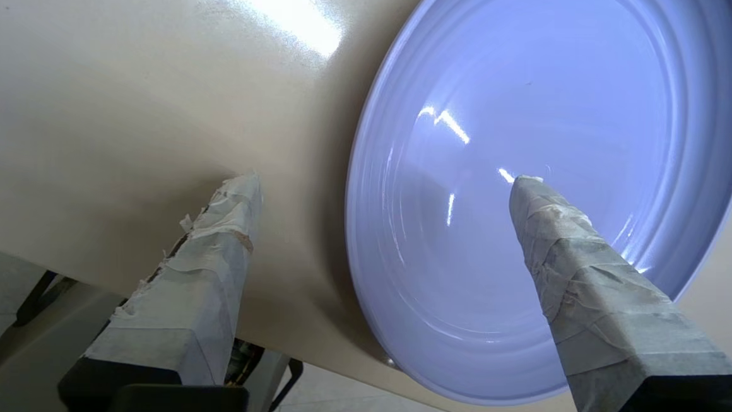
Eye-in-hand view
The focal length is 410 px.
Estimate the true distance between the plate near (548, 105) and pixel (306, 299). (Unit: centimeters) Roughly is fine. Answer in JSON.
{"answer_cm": 12}

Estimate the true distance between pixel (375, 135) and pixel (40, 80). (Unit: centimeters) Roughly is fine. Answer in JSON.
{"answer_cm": 10}

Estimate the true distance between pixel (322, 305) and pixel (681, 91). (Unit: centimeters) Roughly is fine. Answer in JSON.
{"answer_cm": 18}

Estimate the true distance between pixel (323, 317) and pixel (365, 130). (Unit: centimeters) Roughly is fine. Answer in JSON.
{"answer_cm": 8}

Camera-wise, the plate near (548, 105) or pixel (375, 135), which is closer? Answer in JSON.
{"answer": "pixel (375, 135)"}

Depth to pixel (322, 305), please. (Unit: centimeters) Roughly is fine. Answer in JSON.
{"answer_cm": 16}

